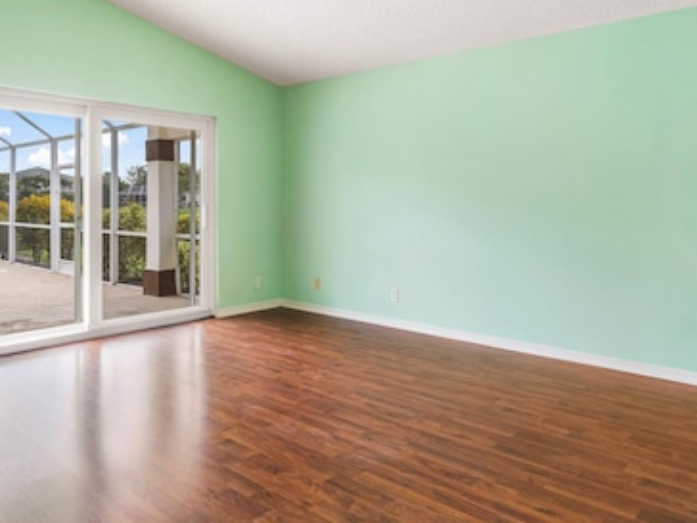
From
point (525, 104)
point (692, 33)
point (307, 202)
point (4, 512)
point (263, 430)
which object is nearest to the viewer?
point (4, 512)

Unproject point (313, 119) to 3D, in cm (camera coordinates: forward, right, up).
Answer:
(606, -42, 163)

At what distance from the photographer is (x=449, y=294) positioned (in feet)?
16.8

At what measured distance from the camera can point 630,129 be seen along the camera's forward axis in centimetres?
404

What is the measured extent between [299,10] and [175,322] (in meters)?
3.28

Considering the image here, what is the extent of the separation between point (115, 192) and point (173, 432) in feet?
10.0

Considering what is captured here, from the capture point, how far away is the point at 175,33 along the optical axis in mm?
5200

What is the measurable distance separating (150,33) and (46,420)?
3.66m

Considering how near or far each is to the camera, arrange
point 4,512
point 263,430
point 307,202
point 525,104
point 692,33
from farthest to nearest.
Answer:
point 307,202
point 525,104
point 692,33
point 263,430
point 4,512

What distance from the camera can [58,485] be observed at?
2.48 metres

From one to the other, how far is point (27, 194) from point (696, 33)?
5.64 meters

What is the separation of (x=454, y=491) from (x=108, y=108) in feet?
14.3

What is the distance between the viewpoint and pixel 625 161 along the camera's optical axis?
4.09 metres

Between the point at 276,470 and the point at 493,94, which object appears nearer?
the point at 276,470

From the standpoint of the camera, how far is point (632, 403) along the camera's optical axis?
3.63 metres

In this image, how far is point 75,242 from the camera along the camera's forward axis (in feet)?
16.1

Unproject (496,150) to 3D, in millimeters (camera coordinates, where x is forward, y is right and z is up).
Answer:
(4689, 1269, 974)

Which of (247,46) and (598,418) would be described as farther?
(247,46)

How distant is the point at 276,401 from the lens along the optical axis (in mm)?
3515

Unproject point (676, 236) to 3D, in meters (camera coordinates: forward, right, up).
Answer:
(3.94, 2.29, 0.19)

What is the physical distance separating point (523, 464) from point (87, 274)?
3.95 m

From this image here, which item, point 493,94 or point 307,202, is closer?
point 493,94

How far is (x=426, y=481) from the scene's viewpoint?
259 centimetres
